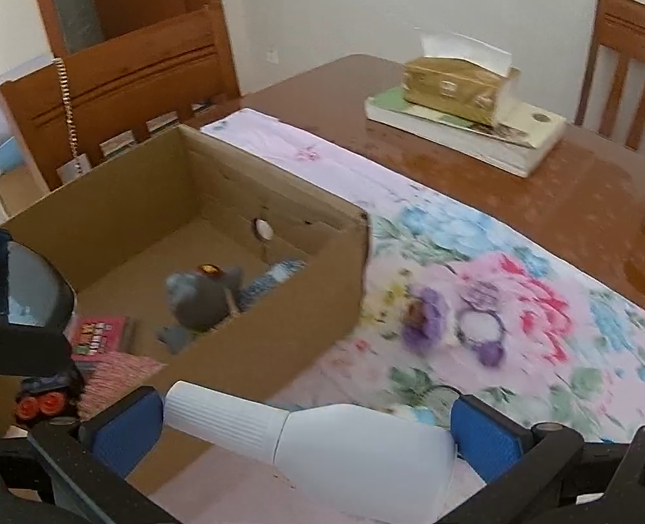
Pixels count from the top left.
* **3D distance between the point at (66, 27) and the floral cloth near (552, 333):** 275.9cm
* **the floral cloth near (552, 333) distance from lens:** 36.0cm
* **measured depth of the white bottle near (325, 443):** 11.5cm
